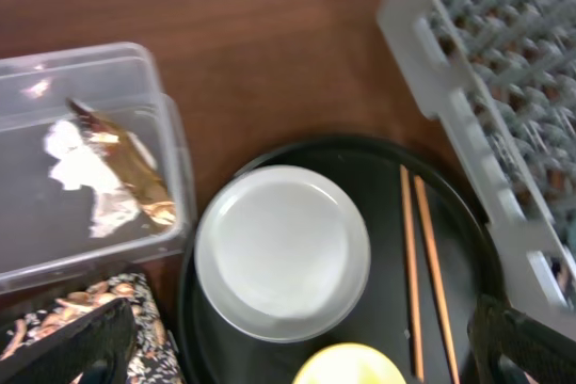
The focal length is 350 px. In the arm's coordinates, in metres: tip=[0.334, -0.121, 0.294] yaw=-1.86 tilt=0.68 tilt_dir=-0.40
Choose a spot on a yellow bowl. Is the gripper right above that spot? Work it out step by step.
Yellow bowl: at (348, 363)
Spot straight below the gripper: (277, 280)
Error right in the image ≈ 0.074 m
Error up in the image ≈ -0.081 m
Image right, in the arm's axes = (cos(yaw), sin(yaw)) = (cos(-1.86), sin(-1.86)) = (-0.285, -0.958)
Image up, in the arm's axes = (-sin(yaw), cos(yaw)) = (0.958, -0.285)
Move = error right × image right + error up × image up = 0.074 × (-0.285, -0.958) + (-0.081) × (0.958, -0.285) = (-0.099, -0.048) m
Goal = tip + move = (0.334, -0.121) + (-0.099, -0.048) = (0.235, -0.169) m
Distance to move = √((-0.099)² + (-0.048)²) = 0.110 m
Lined up (within 0.02 m)? 0.110 ≥ 0.02, so no
